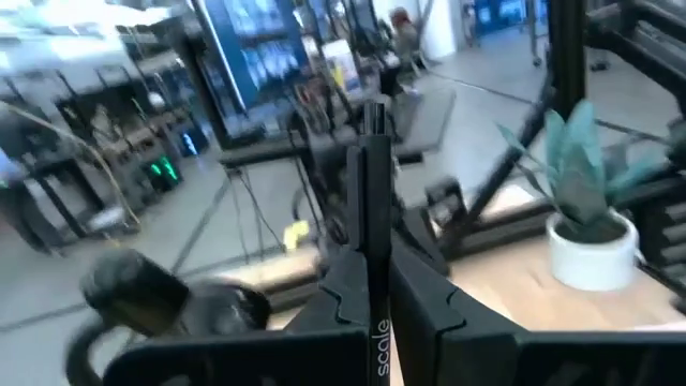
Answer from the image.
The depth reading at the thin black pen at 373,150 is 0.3 ft.
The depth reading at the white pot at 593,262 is 1.4 ft.
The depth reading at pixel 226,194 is 12.2 ft.
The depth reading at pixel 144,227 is 11.9 ft.
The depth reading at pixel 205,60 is 3.7 ft.
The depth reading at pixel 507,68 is 15.1 ft.
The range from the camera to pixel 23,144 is 10.7 ft.
